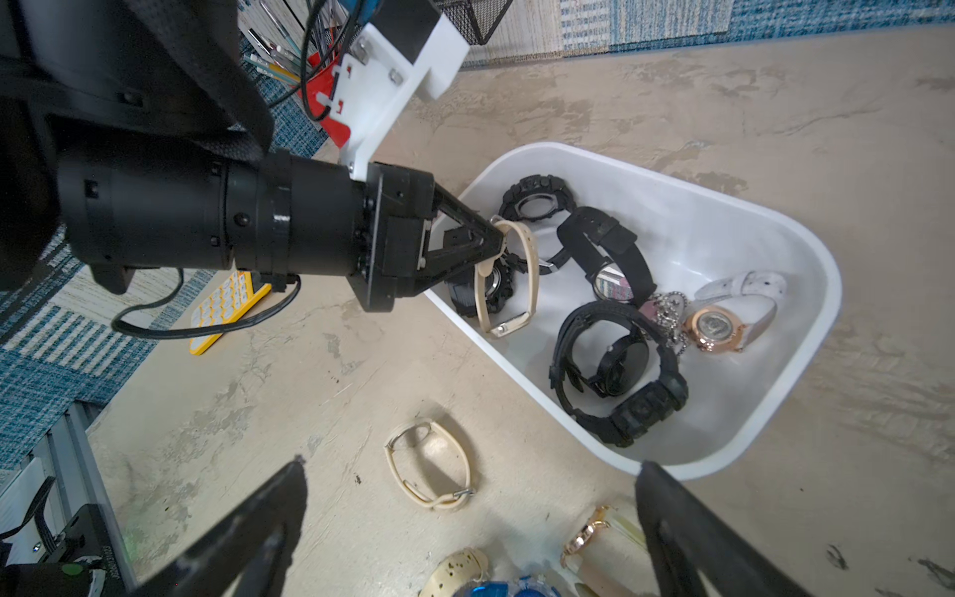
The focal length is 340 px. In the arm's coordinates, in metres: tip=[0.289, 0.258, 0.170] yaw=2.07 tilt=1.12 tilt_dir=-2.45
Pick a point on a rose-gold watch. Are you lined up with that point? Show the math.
Rose-gold watch: at (589, 538)
Where the gripper would land if lowered vertically: (564, 523)
Offset right in the picture ≈ 0.015 m
Offset up in the picture ≈ -0.007 m
Picture right, in the arm's axes = (cos(yaw), sin(yaw)) = (cos(2.07), sin(2.07)) = (-0.479, 0.878)
Picture up, in the arm's axes = (-sin(yaw), cos(yaw)) = (-0.878, -0.479)
Move = offset right × picture right + offset up × picture up = 0.015 × (-0.479, 0.878) + (-0.007) × (-0.878, -0.479) = (-0.001, 0.017) m
Target = tip + move = (0.289, 0.258) + (-0.001, 0.017) = (0.288, 0.275) m
Distance to move = √((-0.001)² + 0.017²) = 0.017 m
Lined up (within 0.02 m)? 0.017 < 0.02, so yes
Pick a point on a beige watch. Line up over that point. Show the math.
Beige watch: at (481, 299)
Where the gripper would land if lowered vertically: (564, 523)
Offset right in the picture ≈ -0.034 m
Offset up in the picture ≈ 0.136 m
Picture right, in the arm's axes = (cos(yaw), sin(yaw)) = (cos(2.07), sin(2.07)) = (-0.479, 0.878)
Picture up, in the arm's axes = (-sin(yaw), cos(yaw)) = (-0.878, -0.479)
Move = offset right × picture right + offset up × picture up = -0.034 × (-0.479, 0.878) + 0.136 × (-0.878, -0.479) = (-0.103, -0.095) m
Target = tip + move = (0.289, 0.258) + (-0.103, -0.095) = (0.186, 0.163) m
Distance to move = √((-0.103)² + (-0.095)²) = 0.140 m
Lined up before moving (within 0.02 m)? 0.140 ≥ 0.02, so no
